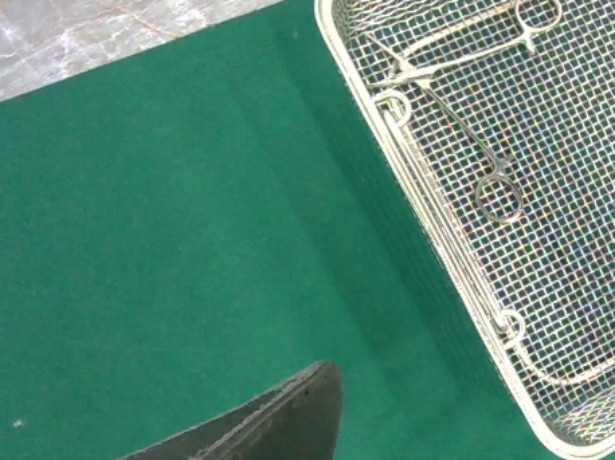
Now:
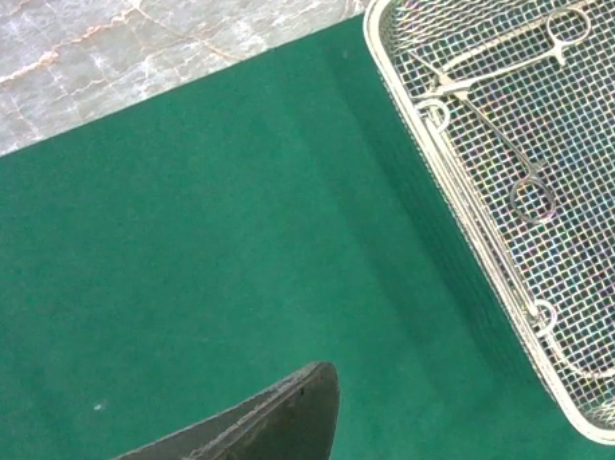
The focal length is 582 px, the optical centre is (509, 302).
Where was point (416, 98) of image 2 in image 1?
[374, 85]
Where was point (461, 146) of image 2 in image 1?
[422, 139]
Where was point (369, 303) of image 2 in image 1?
[324, 307]
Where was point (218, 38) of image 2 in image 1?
[150, 10]
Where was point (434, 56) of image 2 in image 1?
[393, 40]
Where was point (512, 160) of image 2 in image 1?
[477, 154]
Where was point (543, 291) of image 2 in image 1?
[509, 295]
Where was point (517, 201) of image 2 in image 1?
[483, 199]
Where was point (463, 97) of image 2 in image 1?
[426, 85]
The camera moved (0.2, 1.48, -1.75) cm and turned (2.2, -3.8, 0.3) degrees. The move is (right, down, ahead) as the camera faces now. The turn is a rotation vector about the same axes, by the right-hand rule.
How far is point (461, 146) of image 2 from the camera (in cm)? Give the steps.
Match in image 1: (422, 139)
Lens distortion: small
Corrected for the turn = (422, 139) rotated by (-2.2, 3.8, -0.3) degrees = (461, 164)
Shift in y = 164 - 146 = 18 px
Pixels from centre = 164 - 302 = -138 px
Depth = (focal length · move down - pixels from centre · move ahead) / shift = (582 · 1.48 - (-138) · (-1.75)) / 18 = (861.36 - 241.5) / 18 = 619.86 / 18 = 34.4 cm
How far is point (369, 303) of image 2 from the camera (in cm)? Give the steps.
Match in image 1: (324, 307)
Lens distortion: small
Corrected for the turn = (324, 307) rotated by (-2.2, 3.8, -0.3) degrees = (366, 330)
Shift in y = 330 - 303 = 27 px
Pixels from centre = 330 - 302 = 28 px
Depth = (focal length · move down - pixels from centre · move ahead) / shift = (582 · 1.48 - 28 · (-1.75)) / 27 = (861.36 - (-49)) / 27 = 910.36 / 27 = 33.7 cm
